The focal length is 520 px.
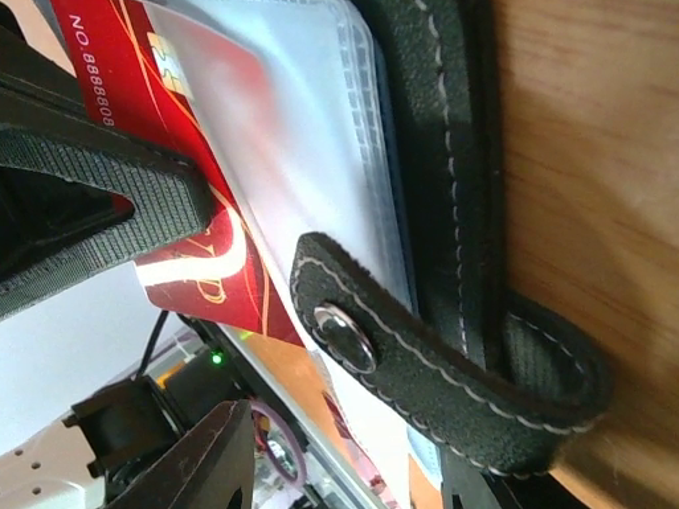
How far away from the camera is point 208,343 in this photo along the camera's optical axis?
488 mm

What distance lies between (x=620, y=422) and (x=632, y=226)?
0.102ft

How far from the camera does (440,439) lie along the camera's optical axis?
0.063 meters

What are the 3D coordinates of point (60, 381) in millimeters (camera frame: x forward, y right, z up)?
(776, -415, -189)

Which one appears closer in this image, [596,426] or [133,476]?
[596,426]

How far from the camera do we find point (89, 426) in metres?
0.421

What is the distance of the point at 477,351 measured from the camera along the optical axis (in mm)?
68

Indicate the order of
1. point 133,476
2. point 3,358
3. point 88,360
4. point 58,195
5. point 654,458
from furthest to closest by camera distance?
point 88,360 > point 3,358 > point 133,476 > point 58,195 > point 654,458

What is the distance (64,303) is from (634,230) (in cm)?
80.0

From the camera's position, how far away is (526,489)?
0.062 meters

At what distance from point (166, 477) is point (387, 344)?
3.3cm

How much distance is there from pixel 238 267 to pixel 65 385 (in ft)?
2.599

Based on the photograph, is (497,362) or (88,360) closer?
(497,362)

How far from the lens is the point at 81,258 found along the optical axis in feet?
0.389

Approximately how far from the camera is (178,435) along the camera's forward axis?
1.456 feet

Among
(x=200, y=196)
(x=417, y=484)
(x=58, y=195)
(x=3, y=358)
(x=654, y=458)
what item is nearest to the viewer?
(x=654, y=458)

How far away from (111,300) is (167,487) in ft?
2.528

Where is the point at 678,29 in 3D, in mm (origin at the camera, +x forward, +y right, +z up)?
(32, 21, 14)

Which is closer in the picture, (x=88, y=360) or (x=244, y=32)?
(x=244, y=32)

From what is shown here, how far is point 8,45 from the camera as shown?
0.121 metres

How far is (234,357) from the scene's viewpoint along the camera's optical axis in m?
0.466

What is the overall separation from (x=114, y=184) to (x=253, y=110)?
0.143 feet

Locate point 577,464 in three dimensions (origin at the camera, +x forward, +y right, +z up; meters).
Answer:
(0.079, 0.036, -0.032)
